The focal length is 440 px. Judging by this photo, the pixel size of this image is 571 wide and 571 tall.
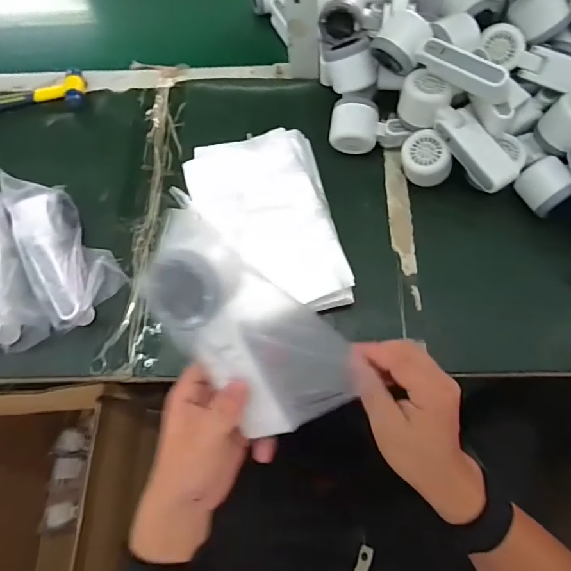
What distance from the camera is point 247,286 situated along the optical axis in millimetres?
332

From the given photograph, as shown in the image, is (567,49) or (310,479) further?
(310,479)

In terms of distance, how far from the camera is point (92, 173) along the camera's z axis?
59.9 cm

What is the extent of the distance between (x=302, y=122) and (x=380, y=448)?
397 mm

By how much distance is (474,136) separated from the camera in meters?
0.473

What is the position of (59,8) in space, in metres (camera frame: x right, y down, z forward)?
(-0.829, -1.036, 1.579)

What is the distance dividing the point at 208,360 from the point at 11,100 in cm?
53.8

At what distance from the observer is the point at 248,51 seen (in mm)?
1247

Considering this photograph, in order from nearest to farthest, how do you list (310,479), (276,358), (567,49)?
(276,358), (567,49), (310,479)

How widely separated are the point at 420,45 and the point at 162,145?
1.144 ft

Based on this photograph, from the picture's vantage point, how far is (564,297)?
1.590ft

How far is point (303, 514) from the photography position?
0.654 m

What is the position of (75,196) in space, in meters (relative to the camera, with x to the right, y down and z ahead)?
(-0.274, -0.123, 0.591)

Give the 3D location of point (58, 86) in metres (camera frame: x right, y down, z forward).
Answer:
(-0.320, -0.287, 0.620)

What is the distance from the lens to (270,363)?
34.8 cm

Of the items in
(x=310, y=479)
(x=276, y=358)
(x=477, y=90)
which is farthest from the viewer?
(x=310, y=479)

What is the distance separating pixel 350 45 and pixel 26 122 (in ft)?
1.515

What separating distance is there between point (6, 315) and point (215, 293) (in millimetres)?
278

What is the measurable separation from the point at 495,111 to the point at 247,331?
1.156ft

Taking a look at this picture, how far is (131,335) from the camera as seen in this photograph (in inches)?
20.37

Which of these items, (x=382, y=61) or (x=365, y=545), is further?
(x=365, y=545)

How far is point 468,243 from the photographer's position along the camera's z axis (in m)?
0.505
